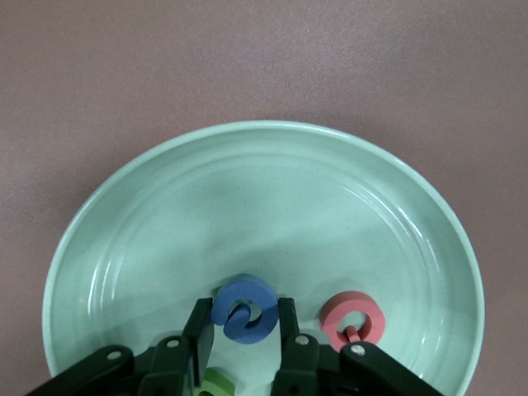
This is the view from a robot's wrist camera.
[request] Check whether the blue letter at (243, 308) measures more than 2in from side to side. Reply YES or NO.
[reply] NO.
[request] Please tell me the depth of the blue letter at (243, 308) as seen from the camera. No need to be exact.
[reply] 6in.
